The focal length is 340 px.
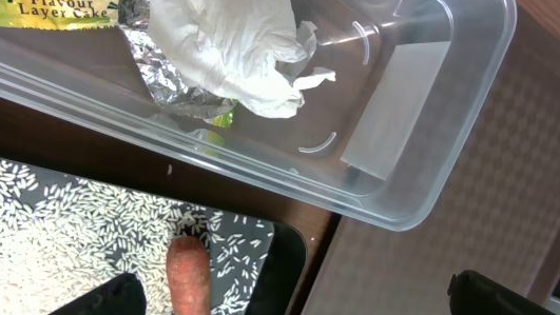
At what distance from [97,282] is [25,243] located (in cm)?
4.7

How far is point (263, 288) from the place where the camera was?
26.3 centimetres

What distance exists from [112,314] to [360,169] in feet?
0.571

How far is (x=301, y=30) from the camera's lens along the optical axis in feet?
0.717

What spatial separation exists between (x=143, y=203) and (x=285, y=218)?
0.100m

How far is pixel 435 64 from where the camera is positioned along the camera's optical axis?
199mm

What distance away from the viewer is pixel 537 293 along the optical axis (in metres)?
0.371

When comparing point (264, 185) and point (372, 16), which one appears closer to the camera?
point (264, 185)

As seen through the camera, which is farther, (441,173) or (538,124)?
(538,124)

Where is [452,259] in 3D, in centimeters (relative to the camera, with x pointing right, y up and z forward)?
(16.9, -10.0, 32.3)

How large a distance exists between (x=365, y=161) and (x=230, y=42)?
116 millimetres

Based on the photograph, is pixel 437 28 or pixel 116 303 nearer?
pixel 116 303

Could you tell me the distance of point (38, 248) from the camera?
20.8 cm

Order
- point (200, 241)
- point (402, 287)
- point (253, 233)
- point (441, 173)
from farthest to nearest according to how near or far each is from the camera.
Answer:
1. point (402, 287)
2. point (253, 233)
3. point (200, 241)
4. point (441, 173)

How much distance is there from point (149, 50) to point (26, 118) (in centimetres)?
7.9

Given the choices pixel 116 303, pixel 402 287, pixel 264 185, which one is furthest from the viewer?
pixel 402 287

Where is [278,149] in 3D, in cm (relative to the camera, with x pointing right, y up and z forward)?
(0.0, 0.6, 24.6)

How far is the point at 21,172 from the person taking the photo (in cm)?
19.8

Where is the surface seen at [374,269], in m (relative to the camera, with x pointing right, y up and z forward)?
(0.083, -0.098, 0.294)

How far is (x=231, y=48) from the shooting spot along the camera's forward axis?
0.159 meters

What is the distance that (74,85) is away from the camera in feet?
0.638

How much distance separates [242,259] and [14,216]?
0.141 m

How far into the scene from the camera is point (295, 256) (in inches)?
10.52
